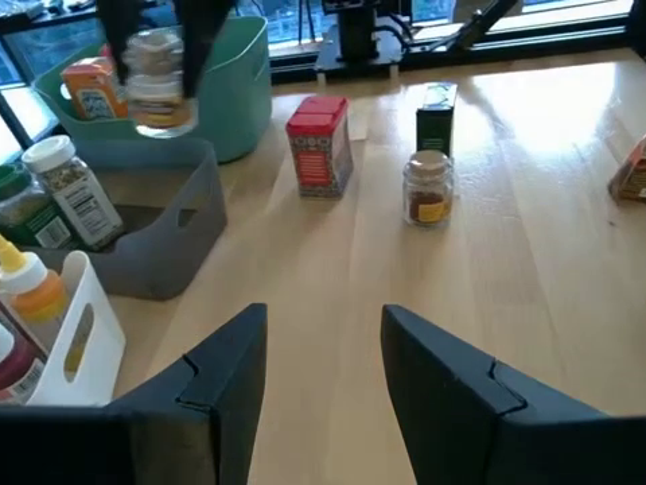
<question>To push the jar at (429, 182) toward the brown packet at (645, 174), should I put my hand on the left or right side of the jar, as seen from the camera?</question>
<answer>left</answer>
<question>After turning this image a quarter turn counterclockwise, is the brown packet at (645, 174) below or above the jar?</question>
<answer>above</answer>
